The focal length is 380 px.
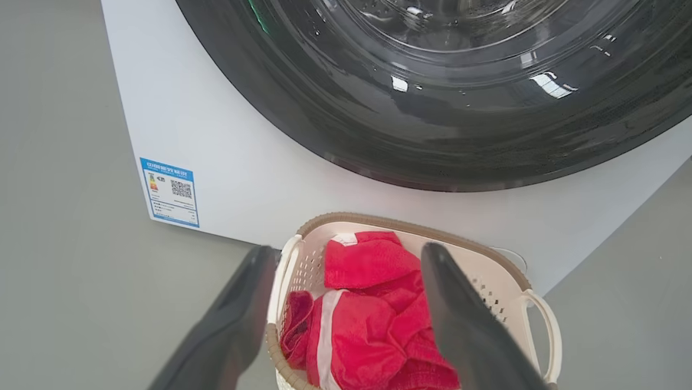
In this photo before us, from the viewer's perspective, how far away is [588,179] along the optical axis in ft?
1.27

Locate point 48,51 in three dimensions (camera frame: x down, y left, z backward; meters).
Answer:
(-0.319, 0.661, -0.804)

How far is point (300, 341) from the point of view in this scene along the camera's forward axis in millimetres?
377

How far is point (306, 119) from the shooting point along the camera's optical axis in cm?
33.7

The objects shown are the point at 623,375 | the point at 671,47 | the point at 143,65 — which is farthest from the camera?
the point at 623,375

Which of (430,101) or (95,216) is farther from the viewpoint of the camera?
(95,216)

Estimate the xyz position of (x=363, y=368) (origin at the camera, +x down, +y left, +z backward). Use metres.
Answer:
(0.159, -0.017, -0.341)

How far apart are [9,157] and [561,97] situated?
76.7cm

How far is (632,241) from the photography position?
2.484 ft

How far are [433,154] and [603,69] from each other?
149 mm

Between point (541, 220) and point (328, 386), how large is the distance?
300mm

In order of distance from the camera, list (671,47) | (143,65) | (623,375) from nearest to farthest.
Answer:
1. (671,47)
2. (143,65)
3. (623,375)

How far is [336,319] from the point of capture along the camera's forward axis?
1.219 ft

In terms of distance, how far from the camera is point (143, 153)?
0.45m

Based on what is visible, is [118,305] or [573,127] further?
[118,305]

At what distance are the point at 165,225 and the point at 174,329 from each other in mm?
170

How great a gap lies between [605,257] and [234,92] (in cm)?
72.8

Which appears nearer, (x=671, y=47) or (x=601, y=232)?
(x=671, y=47)

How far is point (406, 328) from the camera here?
36.2cm

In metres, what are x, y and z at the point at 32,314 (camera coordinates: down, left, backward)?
(0.140, 0.366, -0.424)

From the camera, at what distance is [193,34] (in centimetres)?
30.6

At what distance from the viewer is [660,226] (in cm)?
81.8

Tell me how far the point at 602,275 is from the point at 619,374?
19.4 centimetres
